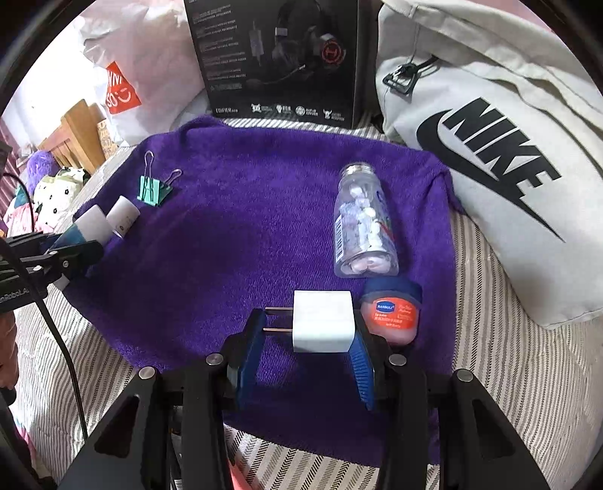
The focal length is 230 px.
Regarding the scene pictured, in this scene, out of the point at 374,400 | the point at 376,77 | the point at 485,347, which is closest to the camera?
the point at 374,400

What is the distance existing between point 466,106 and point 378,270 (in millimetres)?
140

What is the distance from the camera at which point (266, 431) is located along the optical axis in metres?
0.090

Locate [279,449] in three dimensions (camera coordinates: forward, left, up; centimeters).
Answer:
(9.6, 1.5, -10.9)

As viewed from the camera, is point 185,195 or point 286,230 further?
point 185,195

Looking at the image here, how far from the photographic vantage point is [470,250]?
0.508 ft

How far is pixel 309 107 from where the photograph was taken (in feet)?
0.768

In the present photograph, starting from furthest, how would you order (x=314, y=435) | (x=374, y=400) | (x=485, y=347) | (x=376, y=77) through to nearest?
(x=376, y=77), (x=485, y=347), (x=314, y=435), (x=374, y=400)

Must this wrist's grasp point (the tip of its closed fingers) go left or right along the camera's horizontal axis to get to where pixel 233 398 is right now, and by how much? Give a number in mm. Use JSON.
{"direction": "left", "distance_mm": 25}

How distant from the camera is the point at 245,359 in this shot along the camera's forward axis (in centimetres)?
7.8

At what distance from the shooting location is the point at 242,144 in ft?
0.645

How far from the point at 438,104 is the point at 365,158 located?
0.266 ft

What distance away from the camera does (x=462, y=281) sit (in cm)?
14.2

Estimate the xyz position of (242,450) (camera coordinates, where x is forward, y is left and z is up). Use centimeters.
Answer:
(9.5, 3.7, -11.2)

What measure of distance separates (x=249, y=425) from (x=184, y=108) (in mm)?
372

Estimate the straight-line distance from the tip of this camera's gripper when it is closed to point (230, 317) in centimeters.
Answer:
4.8

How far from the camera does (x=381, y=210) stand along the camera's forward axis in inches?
5.01

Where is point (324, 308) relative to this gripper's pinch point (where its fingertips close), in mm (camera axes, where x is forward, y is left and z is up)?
(-21, -7, 12)

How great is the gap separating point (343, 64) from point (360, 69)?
19 millimetres

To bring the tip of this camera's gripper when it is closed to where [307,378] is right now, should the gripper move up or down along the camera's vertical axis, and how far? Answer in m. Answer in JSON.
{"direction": "down", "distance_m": 0.030}

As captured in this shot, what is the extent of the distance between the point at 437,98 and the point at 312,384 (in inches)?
8.76

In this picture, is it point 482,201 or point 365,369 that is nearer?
point 365,369

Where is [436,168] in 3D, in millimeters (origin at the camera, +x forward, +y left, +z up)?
(143, -97, 65)

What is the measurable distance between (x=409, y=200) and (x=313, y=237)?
77 millimetres

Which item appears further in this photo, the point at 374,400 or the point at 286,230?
the point at 286,230

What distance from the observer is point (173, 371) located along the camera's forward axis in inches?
2.82

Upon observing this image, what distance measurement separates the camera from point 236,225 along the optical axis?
0.169 metres
